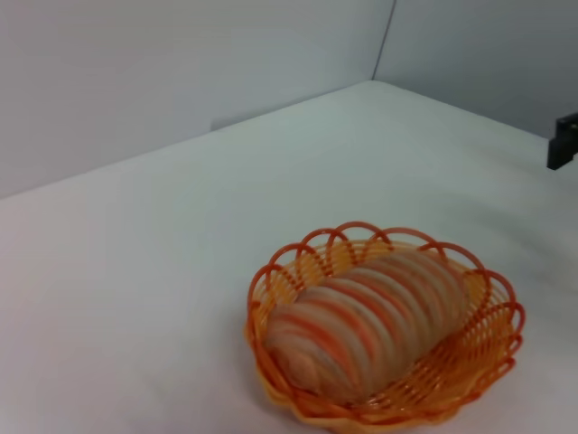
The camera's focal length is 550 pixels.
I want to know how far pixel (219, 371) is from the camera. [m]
0.290 metres
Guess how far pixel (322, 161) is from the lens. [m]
0.546 metres
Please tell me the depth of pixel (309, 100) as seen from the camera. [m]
0.699 metres
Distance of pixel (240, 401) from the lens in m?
0.276 metres
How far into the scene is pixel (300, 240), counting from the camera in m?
0.413 metres
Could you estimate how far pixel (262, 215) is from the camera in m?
0.434 metres
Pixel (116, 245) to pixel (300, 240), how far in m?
0.132 metres
